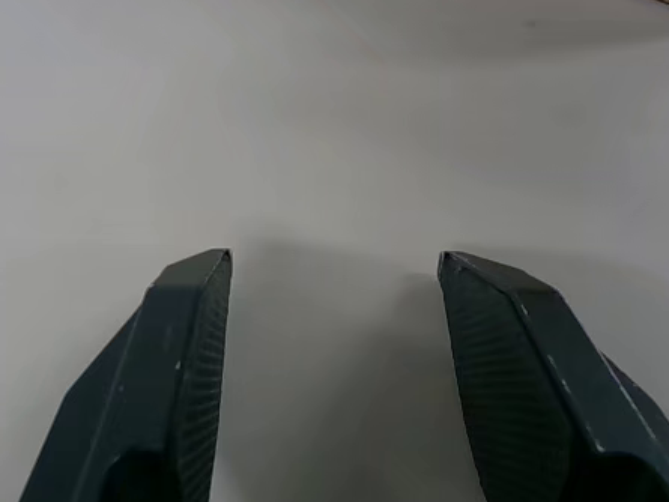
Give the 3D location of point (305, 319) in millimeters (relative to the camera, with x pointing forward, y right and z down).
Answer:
(112, -5, 13)

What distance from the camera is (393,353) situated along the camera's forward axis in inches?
4.14

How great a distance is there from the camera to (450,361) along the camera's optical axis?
0.103 meters

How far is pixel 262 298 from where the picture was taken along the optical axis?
4.52 inches

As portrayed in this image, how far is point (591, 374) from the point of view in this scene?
0.065 m

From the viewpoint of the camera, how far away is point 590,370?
0.215ft

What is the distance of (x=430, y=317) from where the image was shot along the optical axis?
0.109 metres

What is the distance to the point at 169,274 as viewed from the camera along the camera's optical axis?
87 mm

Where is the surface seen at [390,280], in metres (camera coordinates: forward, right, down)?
(0.116, 0.010, 0.006)

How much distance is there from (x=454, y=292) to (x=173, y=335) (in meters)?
0.054

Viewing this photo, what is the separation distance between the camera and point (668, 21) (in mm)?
161

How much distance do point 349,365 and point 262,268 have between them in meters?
0.028

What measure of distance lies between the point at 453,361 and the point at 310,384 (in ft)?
0.081

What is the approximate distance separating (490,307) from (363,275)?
0.038 meters

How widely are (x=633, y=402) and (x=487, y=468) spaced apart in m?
0.025

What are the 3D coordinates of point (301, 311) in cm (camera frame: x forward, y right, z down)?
(11.3, -0.6, 1.1)

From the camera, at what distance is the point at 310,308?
113mm
